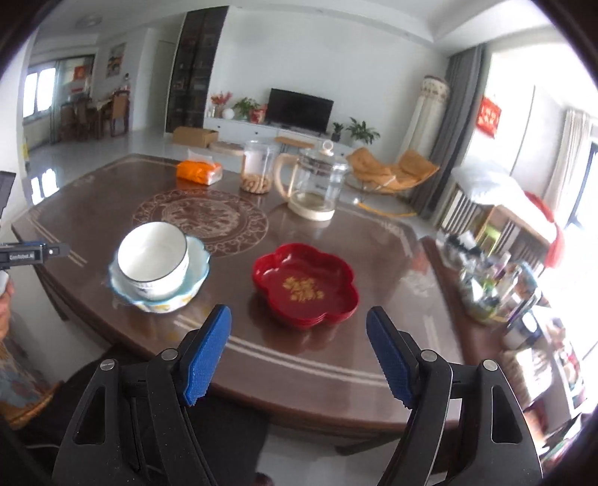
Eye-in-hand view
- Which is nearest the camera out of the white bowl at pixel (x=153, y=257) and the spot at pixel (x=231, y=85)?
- The white bowl at pixel (x=153, y=257), I think.
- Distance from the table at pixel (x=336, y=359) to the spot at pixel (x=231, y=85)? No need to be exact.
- roughly 139 in
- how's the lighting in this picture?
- it's bright daylight, with the right side by the window looking washed out.
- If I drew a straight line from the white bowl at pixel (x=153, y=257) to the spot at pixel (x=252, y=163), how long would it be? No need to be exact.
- That's roughly 18 in.
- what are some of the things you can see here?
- there's a brown table with dishes, a glass pitcher and an orange packet on it, plus a tv and plants in the background.
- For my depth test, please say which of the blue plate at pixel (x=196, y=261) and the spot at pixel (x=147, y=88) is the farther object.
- The spot at pixel (x=147, y=88), I'd say.
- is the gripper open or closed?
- it's open
